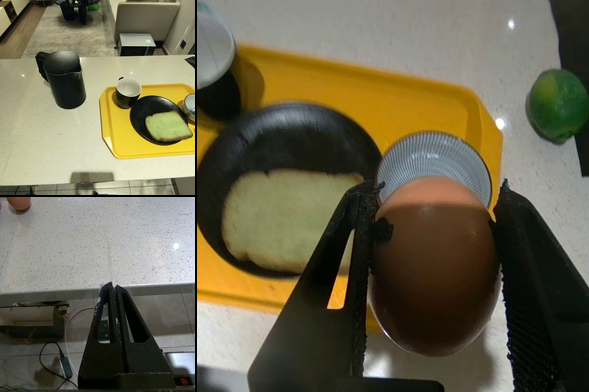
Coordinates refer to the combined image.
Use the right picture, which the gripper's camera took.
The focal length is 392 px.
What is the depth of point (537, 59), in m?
0.522
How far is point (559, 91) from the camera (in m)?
0.436
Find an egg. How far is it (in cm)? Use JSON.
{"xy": [432, 265], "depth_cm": 10.9}
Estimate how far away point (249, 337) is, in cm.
38.3
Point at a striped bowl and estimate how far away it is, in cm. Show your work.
Location: (409, 159)
Opposite edges: (380, 165), (487, 170)
Apparent span = √((487 - 380)² + (170 - 165)²) = 107 px
Physical span ≈ 10.9 cm
Depth = focal length · physical span / apparent span = 392 · 10.9 / 107 = 39.9 cm
